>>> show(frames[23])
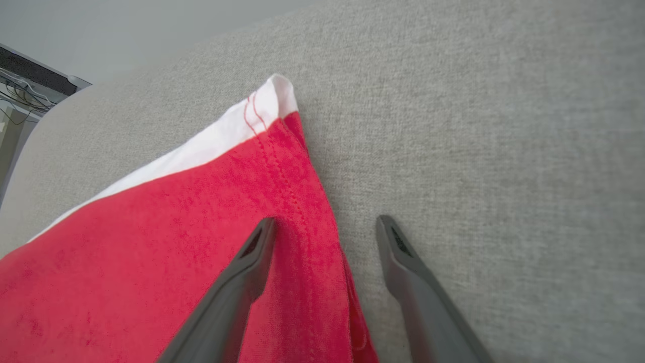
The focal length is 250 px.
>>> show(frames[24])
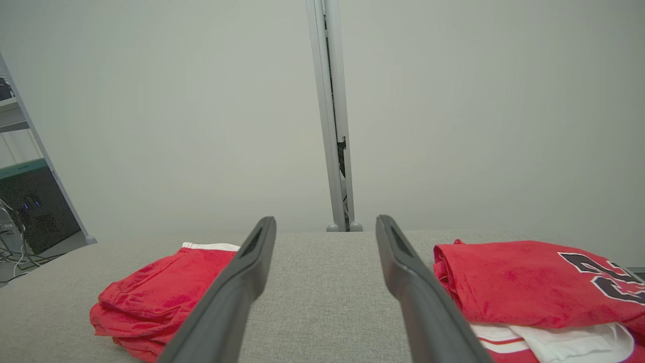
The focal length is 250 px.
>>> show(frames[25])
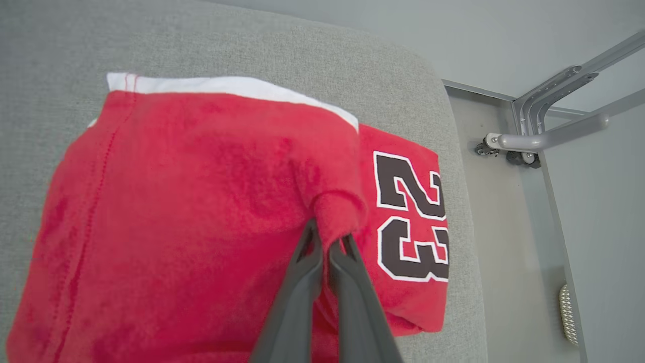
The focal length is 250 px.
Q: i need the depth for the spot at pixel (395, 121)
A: 9.0 inches
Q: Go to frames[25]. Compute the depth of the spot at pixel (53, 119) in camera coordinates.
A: 6.3 inches
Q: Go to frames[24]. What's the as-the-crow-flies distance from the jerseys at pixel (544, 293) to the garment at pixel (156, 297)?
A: 15.7 inches
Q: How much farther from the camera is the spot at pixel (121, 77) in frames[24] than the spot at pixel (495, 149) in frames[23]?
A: 23.8 inches
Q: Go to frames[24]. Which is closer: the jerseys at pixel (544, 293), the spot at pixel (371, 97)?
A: the jerseys at pixel (544, 293)
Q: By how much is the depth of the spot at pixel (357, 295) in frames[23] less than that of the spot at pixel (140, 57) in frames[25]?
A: 3.8 inches
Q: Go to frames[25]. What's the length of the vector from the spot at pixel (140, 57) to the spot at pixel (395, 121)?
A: 8.5 inches
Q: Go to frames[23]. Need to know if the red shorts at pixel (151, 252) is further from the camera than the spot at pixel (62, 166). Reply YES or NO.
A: NO
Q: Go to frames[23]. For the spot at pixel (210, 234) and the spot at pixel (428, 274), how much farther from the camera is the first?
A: 1.9 inches
